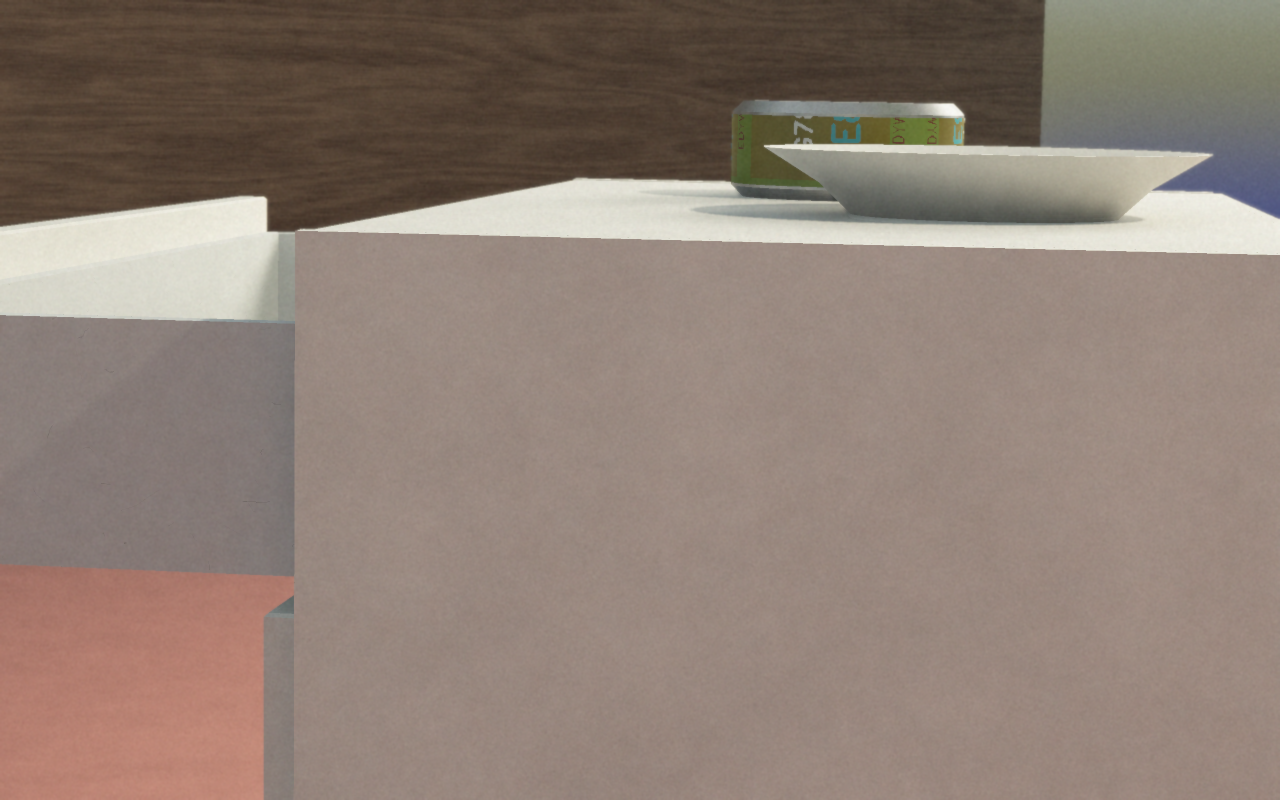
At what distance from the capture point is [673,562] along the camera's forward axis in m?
0.68

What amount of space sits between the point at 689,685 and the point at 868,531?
0.06 m

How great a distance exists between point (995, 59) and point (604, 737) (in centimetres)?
572.5

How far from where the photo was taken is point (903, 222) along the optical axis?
795mm

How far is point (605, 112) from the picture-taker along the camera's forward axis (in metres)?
5.33

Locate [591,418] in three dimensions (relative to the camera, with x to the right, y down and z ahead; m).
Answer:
(-0.012, 0.005, 0.677)

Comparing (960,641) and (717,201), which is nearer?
(960,641)

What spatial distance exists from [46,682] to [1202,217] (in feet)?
5.18

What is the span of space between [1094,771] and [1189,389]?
0.326 feet

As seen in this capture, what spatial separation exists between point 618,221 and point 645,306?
103 mm

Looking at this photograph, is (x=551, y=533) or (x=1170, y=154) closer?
(x=551, y=533)

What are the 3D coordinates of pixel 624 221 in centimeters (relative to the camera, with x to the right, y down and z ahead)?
(-0.4, -5.2, 77.1)

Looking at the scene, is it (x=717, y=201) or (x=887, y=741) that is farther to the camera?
(x=717, y=201)

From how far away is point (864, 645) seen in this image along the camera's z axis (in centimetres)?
67.4

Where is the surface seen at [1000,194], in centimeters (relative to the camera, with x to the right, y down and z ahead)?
(10.8, -6.1, 79.4)

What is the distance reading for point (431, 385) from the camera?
682 mm

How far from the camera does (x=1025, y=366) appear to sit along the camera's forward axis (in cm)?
66.0

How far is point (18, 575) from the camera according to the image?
274.3cm

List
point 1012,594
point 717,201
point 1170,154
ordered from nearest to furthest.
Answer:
point 1012,594 → point 1170,154 → point 717,201

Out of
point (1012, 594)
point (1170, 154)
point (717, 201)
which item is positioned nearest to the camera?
point (1012, 594)

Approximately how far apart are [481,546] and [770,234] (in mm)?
116

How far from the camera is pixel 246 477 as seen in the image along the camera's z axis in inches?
27.77

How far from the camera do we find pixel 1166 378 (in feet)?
2.15
